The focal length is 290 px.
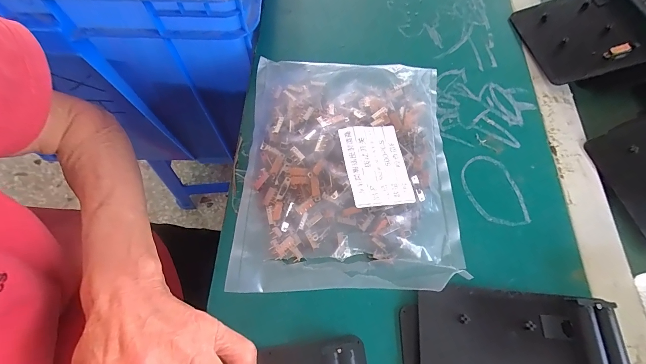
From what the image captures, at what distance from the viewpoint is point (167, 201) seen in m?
1.04

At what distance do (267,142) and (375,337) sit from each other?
175mm

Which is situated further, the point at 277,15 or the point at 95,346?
the point at 277,15

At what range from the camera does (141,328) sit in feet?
0.58

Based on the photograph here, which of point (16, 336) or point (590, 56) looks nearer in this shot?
point (16, 336)

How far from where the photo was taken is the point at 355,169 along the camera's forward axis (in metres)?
0.22

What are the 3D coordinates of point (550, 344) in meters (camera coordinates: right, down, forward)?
(0.154, 0.110, 0.200)

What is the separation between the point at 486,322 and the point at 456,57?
264mm

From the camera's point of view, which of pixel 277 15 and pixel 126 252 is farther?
pixel 277 15

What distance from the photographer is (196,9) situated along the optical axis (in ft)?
0.89

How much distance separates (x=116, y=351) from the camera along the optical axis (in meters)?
0.17

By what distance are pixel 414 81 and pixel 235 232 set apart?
0.708 ft

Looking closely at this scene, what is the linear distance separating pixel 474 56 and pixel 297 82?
0.660 ft

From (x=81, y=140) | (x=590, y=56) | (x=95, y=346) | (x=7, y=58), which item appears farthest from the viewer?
(x=590, y=56)

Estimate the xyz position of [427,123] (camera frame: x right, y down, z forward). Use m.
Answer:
(0.096, -0.053, 0.270)

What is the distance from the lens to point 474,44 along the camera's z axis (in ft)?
1.08

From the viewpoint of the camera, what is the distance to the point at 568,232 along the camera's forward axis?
249mm

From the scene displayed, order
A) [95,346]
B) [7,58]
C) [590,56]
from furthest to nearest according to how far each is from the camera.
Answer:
[590,56]
[7,58]
[95,346]

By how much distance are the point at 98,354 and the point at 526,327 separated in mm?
270

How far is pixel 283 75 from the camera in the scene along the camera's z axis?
10.96 inches

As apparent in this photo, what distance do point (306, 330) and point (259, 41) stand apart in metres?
0.29

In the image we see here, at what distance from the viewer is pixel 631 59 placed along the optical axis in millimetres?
294

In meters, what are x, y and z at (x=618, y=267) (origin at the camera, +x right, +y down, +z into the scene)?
(0.242, 0.070, 0.241)
